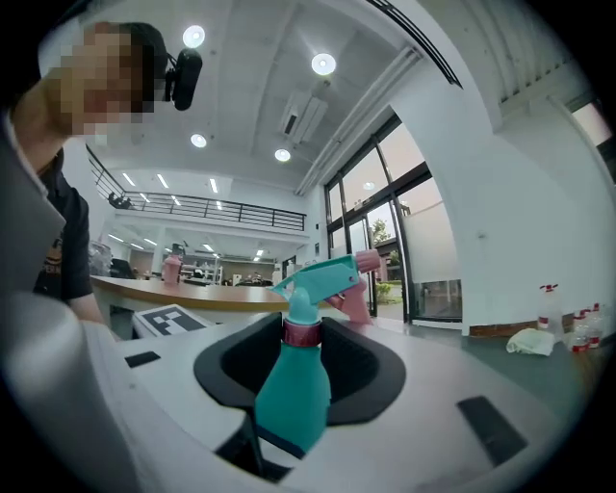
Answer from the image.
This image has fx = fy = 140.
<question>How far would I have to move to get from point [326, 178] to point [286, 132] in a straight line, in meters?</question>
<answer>Best guess: 1.982 meters.</answer>
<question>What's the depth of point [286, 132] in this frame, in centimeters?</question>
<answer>That's 335.2 centimeters.</answer>
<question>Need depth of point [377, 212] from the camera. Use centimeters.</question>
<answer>Roughly 302.7 centimeters from the viewpoint.</answer>
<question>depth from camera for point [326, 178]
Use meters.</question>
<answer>Its depth is about 4.670 meters.</answer>
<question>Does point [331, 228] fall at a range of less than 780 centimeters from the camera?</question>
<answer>Yes</answer>
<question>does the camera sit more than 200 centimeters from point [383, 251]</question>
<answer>Yes</answer>
